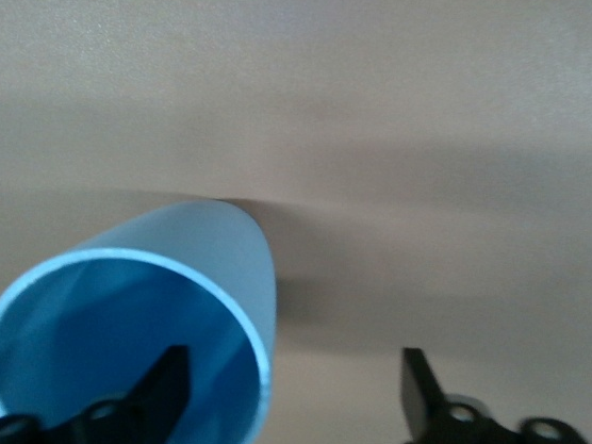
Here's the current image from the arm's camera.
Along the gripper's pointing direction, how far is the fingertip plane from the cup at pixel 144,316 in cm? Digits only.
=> 1.6
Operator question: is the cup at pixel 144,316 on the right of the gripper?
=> No.
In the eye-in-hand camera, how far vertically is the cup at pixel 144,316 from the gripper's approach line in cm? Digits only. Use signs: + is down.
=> -1.2
